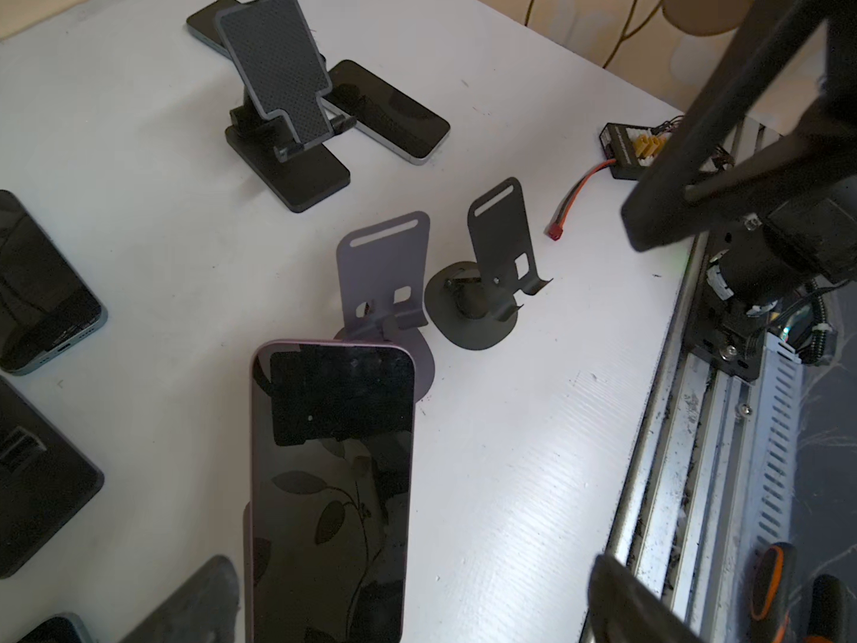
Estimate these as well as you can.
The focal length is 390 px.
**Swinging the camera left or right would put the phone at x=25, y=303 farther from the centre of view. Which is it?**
Right.

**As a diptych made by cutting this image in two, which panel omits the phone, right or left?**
Right.

